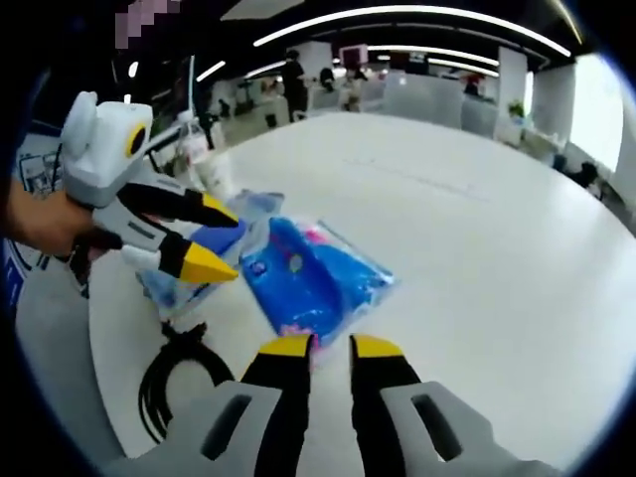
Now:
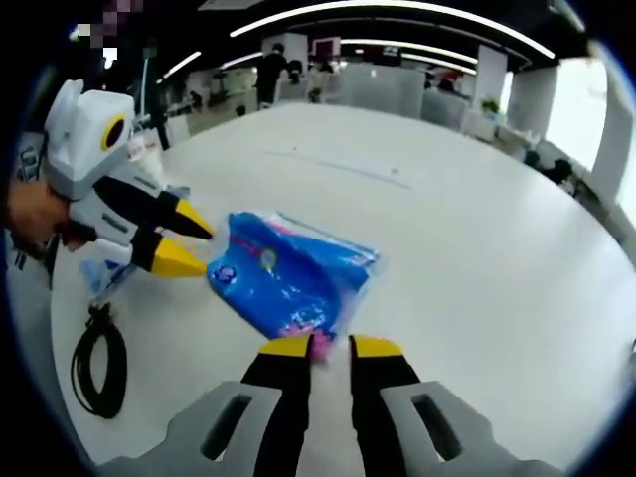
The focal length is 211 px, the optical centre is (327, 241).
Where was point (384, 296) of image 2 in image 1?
[492, 295]
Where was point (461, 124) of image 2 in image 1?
[494, 131]
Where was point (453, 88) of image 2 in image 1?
[477, 92]
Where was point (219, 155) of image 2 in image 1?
[287, 162]
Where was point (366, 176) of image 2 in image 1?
[446, 190]
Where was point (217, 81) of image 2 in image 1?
[242, 91]
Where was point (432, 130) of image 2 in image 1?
[477, 141]
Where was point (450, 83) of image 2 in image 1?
[475, 87]
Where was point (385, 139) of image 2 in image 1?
[444, 152]
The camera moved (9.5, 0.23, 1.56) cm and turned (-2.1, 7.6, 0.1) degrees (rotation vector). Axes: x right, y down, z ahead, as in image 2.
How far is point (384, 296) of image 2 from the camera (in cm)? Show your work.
In image 1: (492, 295)
Lens distortion: too large to triangulate
Depth ≈ 16.2 cm
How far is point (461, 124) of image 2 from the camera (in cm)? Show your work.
In image 1: (494, 131)
Lens distortion: too large to triangulate
Depth ≈ 123.5 cm
